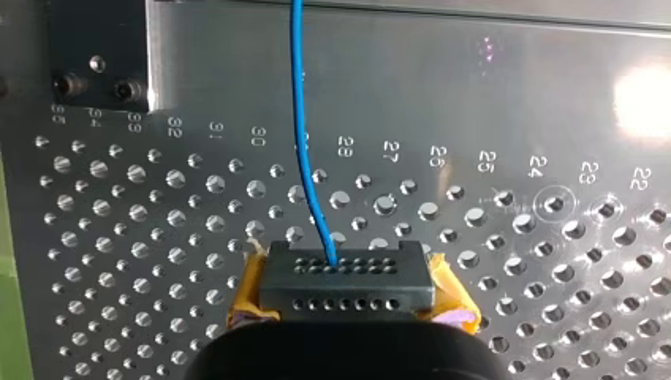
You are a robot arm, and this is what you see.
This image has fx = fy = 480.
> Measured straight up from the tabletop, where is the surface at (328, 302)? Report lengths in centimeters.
Approximately 10.7 centimetres.
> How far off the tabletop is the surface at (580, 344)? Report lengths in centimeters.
Approximately 0.0 centimetres.
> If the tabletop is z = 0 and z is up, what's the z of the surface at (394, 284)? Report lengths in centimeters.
Approximately 10.4 centimetres.
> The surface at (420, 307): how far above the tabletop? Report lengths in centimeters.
Approximately 10.4 centimetres.
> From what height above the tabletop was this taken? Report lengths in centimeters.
Approximately 20.4 centimetres.
